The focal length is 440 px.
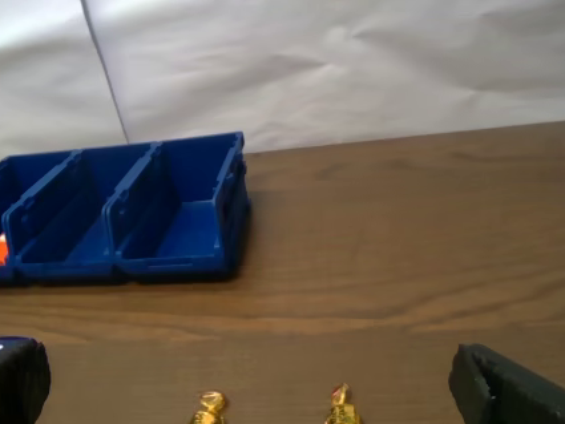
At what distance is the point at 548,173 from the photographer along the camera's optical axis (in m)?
0.480

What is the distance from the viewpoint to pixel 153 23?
0.525m

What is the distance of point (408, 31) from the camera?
1.715ft

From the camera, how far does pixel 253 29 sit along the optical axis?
525 millimetres

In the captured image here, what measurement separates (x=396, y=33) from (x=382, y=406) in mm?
424

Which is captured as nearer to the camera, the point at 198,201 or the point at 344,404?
the point at 344,404

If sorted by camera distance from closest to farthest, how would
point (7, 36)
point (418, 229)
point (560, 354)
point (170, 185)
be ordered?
point (560, 354), point (418, 229), point (170, 185), point (7, 36)

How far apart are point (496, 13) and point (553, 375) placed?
16.28 inches

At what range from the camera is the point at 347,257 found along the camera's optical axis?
39.6cm

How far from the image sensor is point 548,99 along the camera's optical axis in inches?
22.21

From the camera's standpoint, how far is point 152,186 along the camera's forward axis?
0.433 m

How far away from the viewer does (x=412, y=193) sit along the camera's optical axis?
476 millimetres

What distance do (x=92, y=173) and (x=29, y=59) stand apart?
207 mm

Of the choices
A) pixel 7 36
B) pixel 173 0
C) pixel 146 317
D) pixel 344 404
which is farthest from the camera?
pixel 7 36

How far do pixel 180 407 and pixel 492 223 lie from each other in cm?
31.4

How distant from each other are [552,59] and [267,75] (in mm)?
342

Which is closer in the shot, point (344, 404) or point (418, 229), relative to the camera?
point (344, 404)

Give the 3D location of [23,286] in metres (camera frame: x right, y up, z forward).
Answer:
(-0.255, -0.073, 0.410)

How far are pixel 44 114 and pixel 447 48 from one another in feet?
1.781

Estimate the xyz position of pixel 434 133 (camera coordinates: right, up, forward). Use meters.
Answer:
(0.199, 0.104, 0.589)

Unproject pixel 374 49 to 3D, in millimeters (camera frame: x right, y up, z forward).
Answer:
(110, 197, 534)

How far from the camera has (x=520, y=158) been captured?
0.514 m

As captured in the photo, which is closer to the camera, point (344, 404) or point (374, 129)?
point (344, 404)
